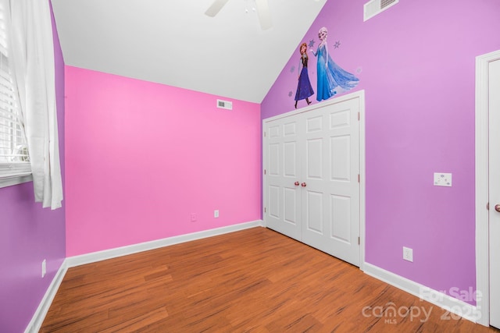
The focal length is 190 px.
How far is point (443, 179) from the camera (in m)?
1.693
